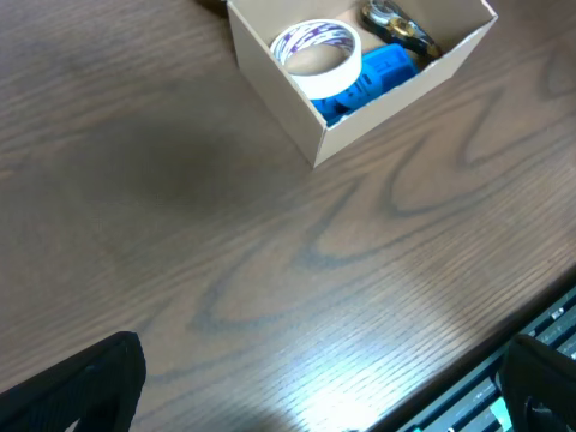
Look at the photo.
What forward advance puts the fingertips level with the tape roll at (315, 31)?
14.9 in
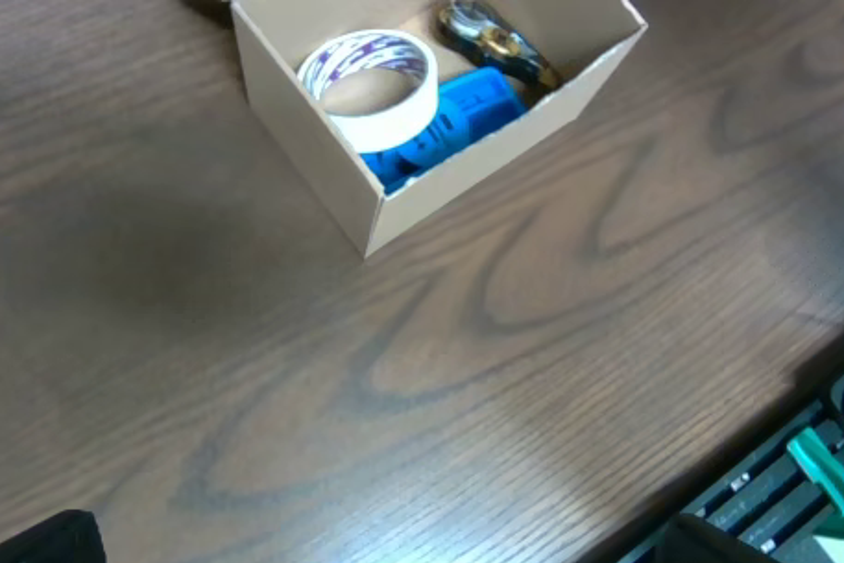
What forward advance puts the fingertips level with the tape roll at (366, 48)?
14.9 in
